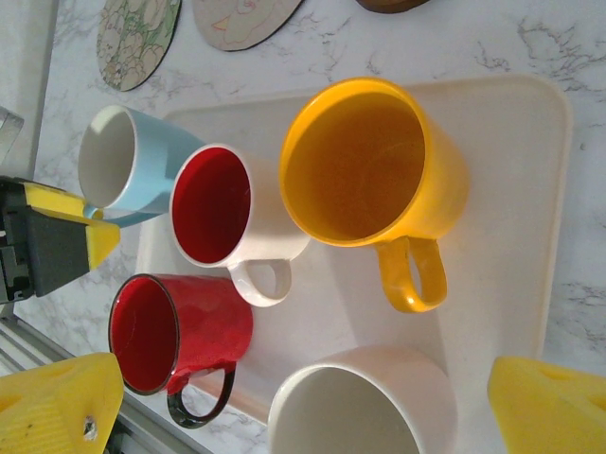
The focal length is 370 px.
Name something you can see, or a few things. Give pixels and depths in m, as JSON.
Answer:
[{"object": "white cup", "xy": [364, 402], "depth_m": 0.230}, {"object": "yellow cup", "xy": [369, 161], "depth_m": 0.263}]

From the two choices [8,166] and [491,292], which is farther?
[8,166]

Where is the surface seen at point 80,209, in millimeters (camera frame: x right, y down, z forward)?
(-198, -18, 330)

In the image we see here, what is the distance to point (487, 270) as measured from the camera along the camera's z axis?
0.747 ft

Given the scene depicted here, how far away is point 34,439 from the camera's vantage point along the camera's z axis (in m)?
0.07

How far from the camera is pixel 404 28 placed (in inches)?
10.69

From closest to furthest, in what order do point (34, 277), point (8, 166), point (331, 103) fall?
point (331, 103)
point (34, 277)
point (8, 166)

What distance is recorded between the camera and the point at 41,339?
1.833 feet

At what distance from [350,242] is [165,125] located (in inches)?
8.21

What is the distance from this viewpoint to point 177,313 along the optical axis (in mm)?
257

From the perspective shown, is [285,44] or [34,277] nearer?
[34,277]

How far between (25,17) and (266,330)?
27.75 inches

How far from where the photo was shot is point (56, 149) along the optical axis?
0.57 m

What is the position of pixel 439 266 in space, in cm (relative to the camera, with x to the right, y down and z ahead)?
(8.0, 2.1, 21.8)

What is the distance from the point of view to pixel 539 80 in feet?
0.72

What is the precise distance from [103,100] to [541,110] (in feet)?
1.69

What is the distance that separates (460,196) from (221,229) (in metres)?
0.19

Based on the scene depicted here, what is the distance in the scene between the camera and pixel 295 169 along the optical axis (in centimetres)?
20.5
